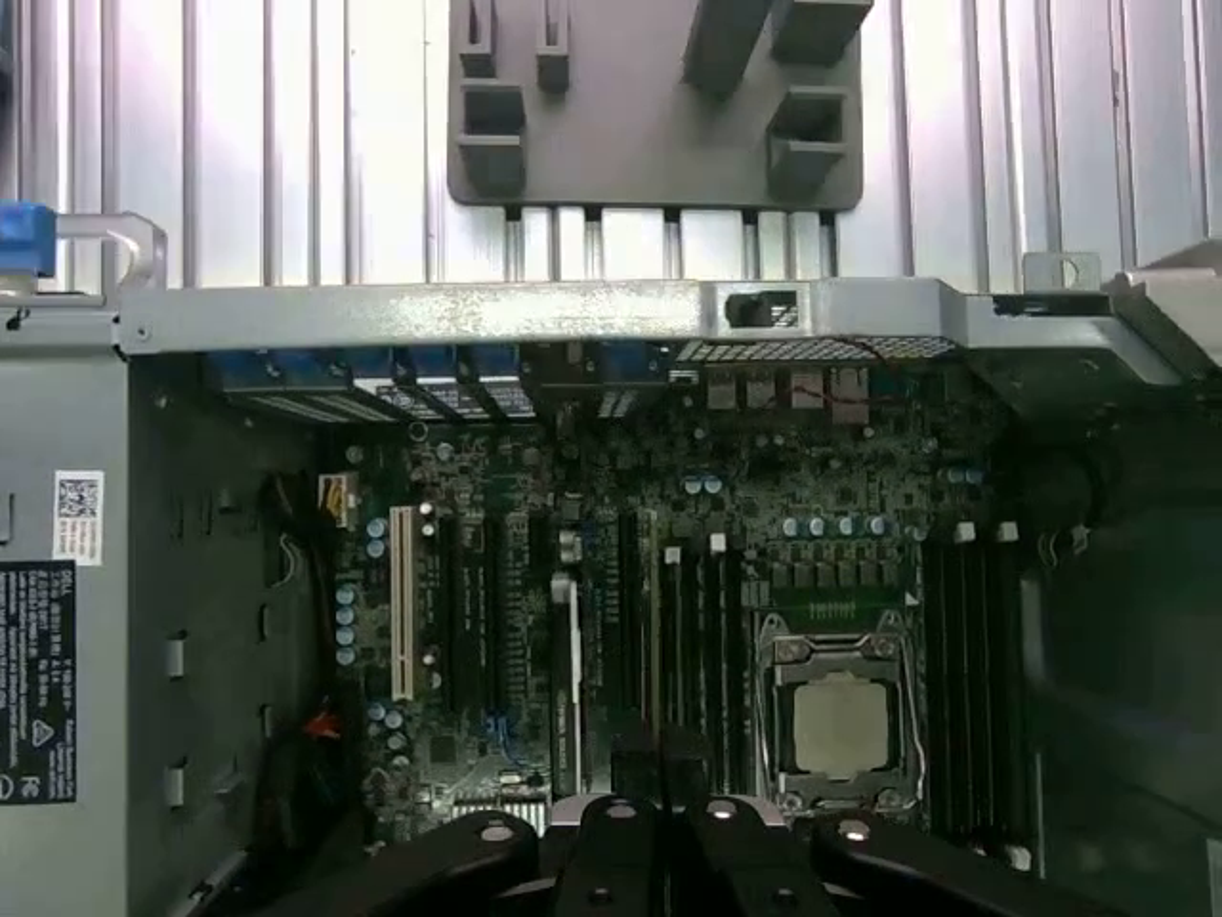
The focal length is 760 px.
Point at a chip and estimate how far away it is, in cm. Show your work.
Pixel: (841, 726)
Opposite edges: (841, 673), (841, 778)
Size in pixels = 778 - 673 = 105 px
True size ≈ 4.8 cm
Depth = focal length · true size / size in pixels = 760 · 4.8 / 105 = 34.7 cm
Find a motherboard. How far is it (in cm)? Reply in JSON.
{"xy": [480, 633], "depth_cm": 34.8}
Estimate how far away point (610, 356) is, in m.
0.24
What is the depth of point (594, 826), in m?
0.11
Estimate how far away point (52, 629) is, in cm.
20.0
